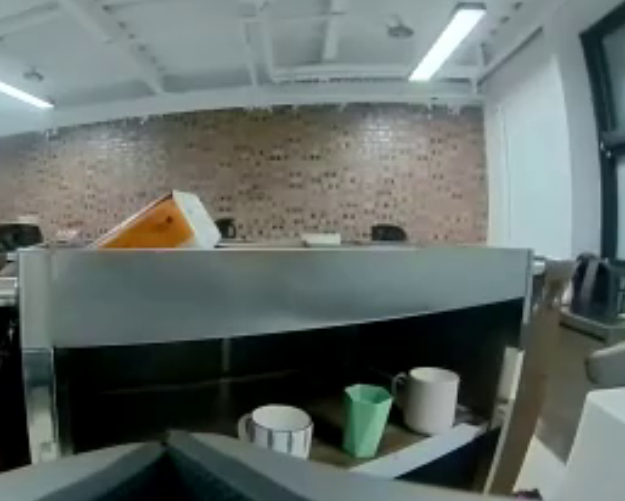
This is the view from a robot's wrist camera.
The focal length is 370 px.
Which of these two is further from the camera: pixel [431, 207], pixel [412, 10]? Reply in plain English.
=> Pixel [431, 207] is further away.
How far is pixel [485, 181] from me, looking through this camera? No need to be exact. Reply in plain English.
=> 4.0 m, roughly.
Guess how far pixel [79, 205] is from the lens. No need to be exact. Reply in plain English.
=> Looks like 3.5 m.
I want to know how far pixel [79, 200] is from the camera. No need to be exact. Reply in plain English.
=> Pixel [79, 200] sits about 3.5 m away.
